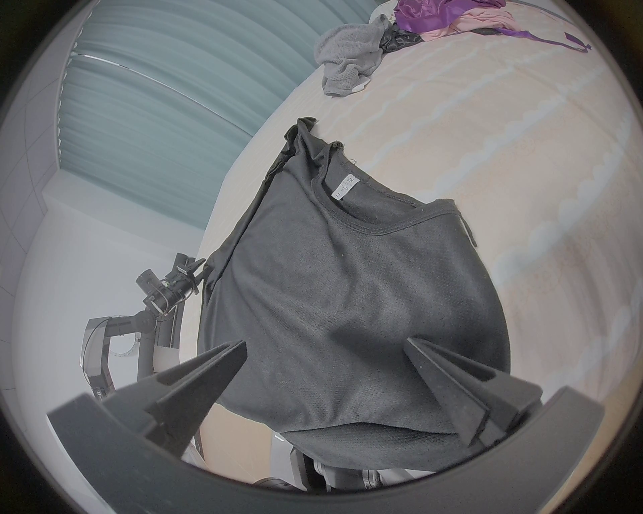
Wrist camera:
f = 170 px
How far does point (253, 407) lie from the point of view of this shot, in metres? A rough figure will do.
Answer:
0.17 m
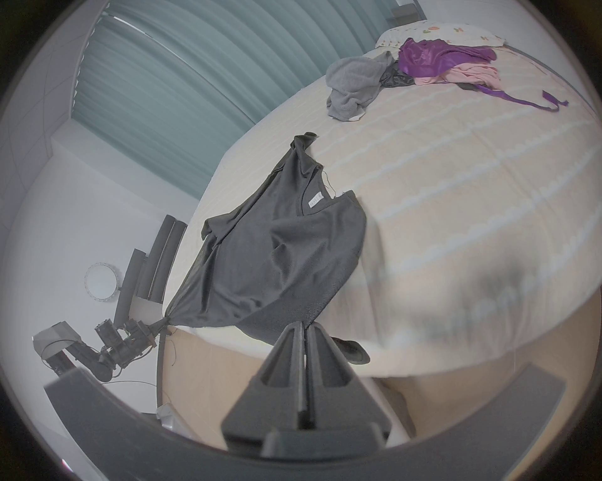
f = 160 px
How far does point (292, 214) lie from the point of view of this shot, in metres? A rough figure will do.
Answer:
0.31 m
